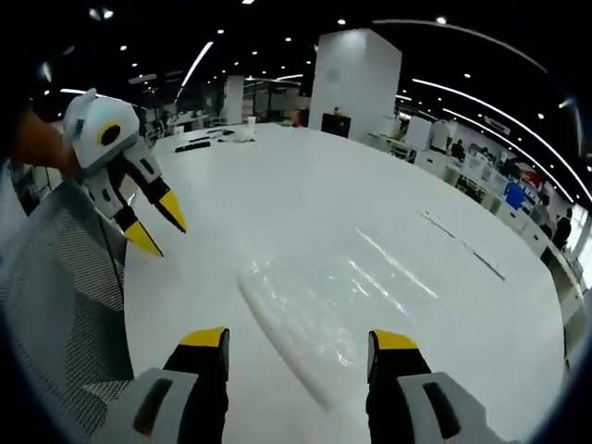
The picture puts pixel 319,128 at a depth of 246.8 cm.
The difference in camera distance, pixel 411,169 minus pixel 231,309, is 58.8 cm.
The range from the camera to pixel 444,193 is 58.6 cm.
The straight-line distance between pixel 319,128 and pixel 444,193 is 234.6 cm.
